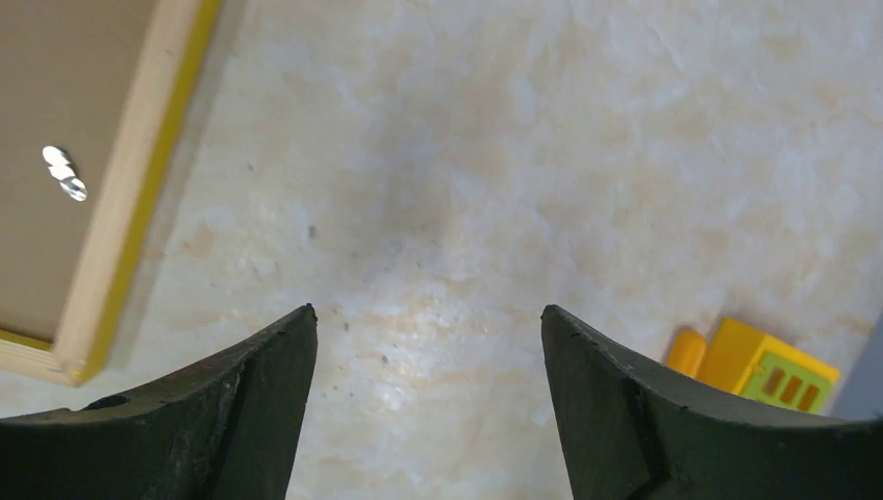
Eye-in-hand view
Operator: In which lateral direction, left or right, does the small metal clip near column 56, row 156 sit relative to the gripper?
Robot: left
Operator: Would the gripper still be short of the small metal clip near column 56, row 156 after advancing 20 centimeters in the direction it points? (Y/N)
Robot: N
